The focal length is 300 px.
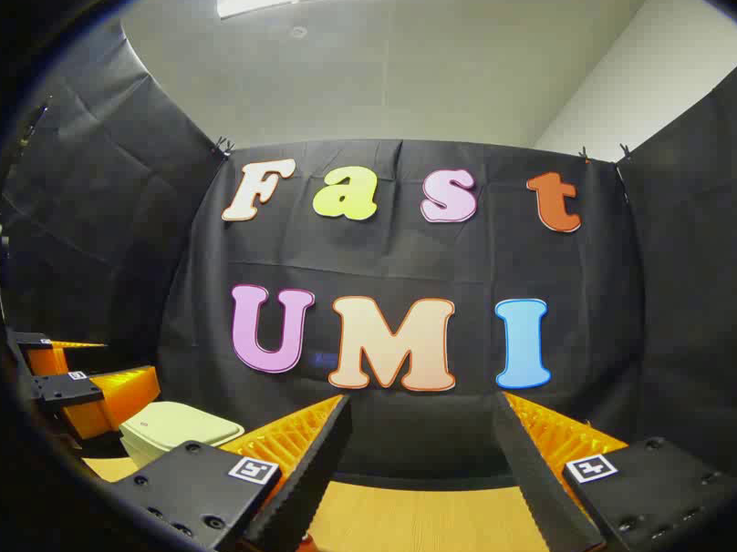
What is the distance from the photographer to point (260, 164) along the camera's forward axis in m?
1.20

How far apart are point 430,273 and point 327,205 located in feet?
1.52

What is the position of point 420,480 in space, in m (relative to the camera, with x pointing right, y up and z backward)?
(0.127, -0.696, -0.692)

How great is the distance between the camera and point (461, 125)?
2217mm

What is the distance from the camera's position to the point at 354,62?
61.99 inches

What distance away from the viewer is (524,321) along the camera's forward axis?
797 mm

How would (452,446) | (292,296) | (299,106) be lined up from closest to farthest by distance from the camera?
(452,446)
(292,296)
(299,106)

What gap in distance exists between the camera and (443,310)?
0.86 meters

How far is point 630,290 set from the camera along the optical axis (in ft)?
2.44

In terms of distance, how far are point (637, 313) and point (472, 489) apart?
0.86m

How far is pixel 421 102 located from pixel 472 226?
1716 mm

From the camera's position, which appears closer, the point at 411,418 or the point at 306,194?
the point at 411,418

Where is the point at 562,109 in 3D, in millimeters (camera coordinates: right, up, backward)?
(1565, 1670, -1802)

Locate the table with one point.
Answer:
(425,523)

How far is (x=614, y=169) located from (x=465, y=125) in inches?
63.84

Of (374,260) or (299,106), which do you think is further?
(299,106)

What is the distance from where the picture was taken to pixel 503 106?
6.304 feet

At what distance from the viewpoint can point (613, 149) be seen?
1.27 metres

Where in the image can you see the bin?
(174, 429)
